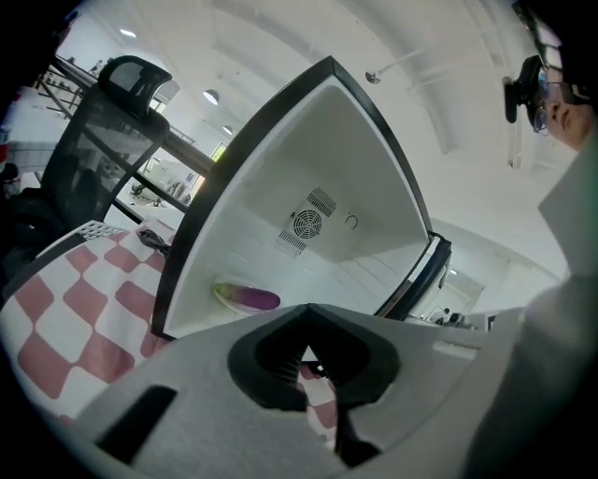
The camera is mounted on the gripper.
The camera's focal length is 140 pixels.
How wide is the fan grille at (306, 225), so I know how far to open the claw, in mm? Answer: Roughly 88 millimeters.
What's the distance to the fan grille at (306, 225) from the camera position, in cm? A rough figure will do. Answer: Roughly 41 centimeters.
